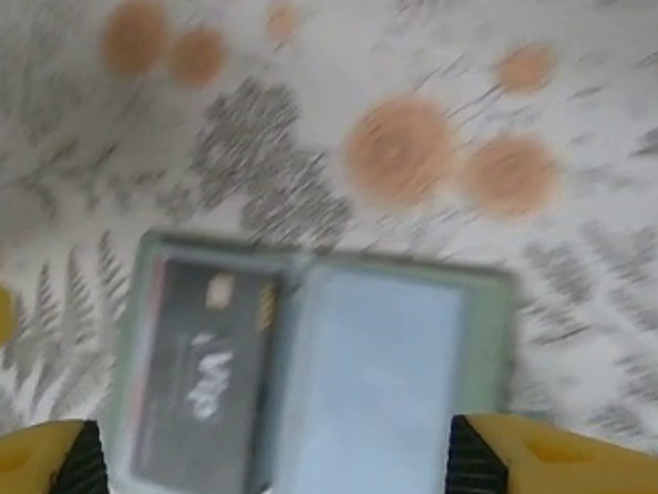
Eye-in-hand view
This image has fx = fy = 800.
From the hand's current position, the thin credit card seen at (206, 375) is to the left.
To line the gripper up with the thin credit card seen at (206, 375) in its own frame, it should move 23 millimeters to the left and 132 millimeters down.
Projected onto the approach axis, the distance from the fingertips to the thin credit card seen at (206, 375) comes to 167 millimeters.
